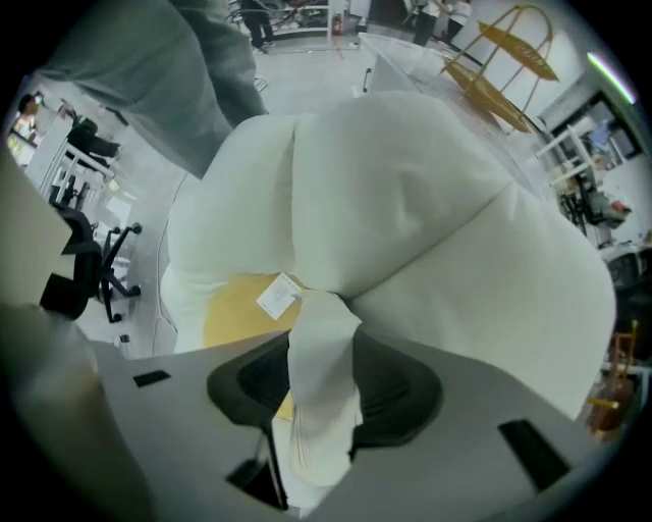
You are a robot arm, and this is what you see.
The estimated length of the small white label is 0.094 m.
The picture puts the small white label at a depth of 0.334 m.
The physical width of the small white label comes out to 0.063 m.
